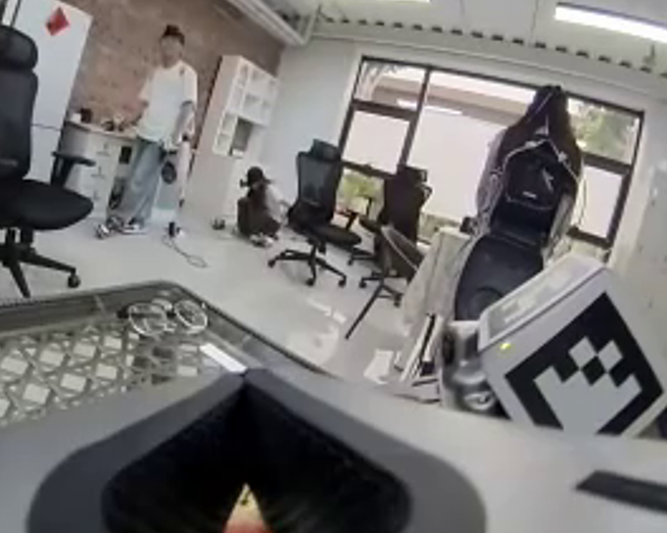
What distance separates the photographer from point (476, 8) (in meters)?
2.949

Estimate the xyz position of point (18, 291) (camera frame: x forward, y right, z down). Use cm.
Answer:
(120.6, -125.3, 16.6)

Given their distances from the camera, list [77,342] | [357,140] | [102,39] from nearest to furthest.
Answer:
[77,342]
[102,39]
[357,140]

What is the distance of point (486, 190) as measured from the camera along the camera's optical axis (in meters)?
1.450

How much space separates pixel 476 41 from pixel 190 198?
3324 millimetres

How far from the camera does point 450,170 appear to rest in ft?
13.084

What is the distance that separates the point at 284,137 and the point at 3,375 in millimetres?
4231

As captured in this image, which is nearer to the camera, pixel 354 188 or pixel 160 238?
pixel 160 238

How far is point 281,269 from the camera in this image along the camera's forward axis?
2.930 metres

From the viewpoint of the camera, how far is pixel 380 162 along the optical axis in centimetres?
412.7

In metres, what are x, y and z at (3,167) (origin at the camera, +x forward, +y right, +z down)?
(0.913, -1.091, -0.294)

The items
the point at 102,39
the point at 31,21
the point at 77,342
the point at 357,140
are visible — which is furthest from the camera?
the point at 357,140

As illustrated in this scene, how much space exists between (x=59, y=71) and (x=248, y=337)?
85.90 inches

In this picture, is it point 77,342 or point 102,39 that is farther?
point 102,39

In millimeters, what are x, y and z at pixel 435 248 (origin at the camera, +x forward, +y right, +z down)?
(1873, 490, -77)

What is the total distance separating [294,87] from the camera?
404.7cm

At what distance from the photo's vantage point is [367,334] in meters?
2.354

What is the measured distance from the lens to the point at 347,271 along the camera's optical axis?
3473mm

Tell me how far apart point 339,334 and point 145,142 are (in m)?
1.793

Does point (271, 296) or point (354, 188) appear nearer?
point (271, 296)

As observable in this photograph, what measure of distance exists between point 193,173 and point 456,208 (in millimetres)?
2734

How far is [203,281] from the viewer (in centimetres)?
213.5

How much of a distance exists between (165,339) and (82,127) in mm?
2365
